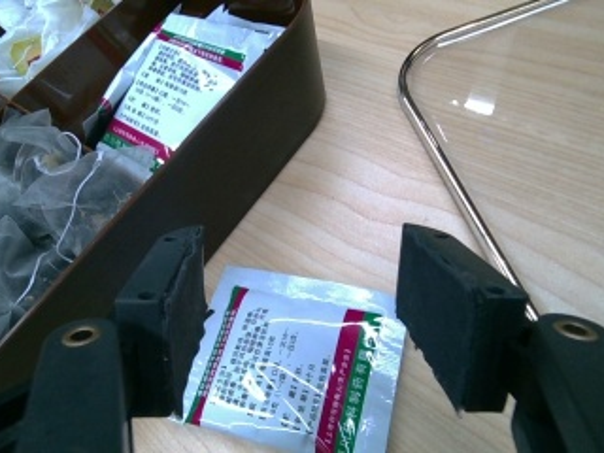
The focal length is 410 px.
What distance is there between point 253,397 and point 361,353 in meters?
0.043

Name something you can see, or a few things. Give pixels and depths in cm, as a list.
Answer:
- flat foil sachet (293, 363): 15.6 cm

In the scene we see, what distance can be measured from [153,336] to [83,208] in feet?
0.363

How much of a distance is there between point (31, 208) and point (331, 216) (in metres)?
0.129

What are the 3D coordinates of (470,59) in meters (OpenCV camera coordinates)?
(0.090, -0.090, 0.228)

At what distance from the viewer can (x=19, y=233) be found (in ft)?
0.512

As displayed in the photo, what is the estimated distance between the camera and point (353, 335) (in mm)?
158

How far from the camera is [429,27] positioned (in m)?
0.247

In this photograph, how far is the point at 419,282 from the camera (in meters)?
0.094

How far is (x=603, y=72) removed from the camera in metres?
0.208

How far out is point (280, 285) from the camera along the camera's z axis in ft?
0.581

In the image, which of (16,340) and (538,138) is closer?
(16,340)

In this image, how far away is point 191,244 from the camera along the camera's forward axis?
3.62 inches

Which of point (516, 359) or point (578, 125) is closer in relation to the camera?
point (516, 359)

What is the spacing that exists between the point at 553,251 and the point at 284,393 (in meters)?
0.120

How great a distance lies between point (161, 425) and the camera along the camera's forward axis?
16.0 cm

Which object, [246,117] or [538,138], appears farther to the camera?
[538,138]

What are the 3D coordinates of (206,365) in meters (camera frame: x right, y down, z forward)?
(-0.038, 0.055, 0.161)
